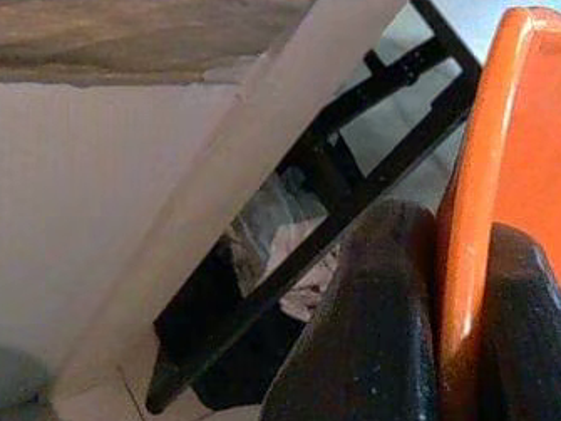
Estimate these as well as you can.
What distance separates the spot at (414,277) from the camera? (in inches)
About 2.9 inches.
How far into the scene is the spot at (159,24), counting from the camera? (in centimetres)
About 43.0 centimetres.
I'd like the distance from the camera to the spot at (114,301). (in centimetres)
About 83.3 centimetres.
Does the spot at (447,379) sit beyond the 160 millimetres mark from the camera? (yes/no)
No.
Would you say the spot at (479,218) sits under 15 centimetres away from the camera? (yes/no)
Yes.
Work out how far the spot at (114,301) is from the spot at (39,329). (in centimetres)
About 8.4 centimetres.
